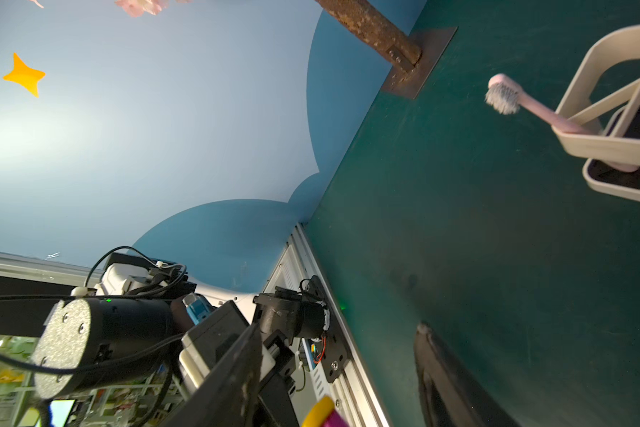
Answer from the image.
fingertips to the pink-handled brush at (506, 95), full move in tool frame pls
Answer in metres.
Answer: right: 0.108 meters, up: 0.076 meters and forward: 0.103 meters
